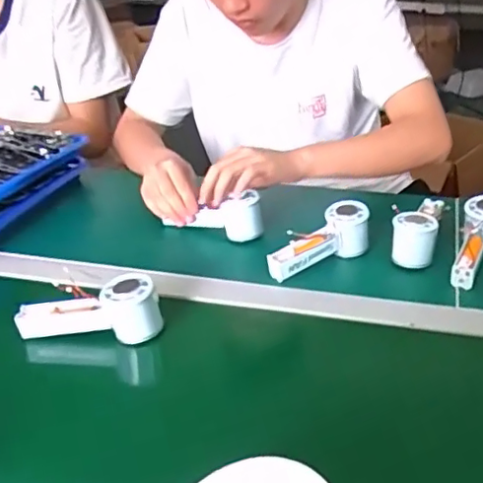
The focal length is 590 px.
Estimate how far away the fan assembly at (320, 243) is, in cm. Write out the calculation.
Endpoints: (266, 256), (368, 222)
Real span ≈ 14.3 cm
Span in pixels = √((368 - 266)² + (256 - 222)²) = 108 px
Depth = focal length · real span / span in pixels = 590 · 14.3 / 108 = 78.1 cm
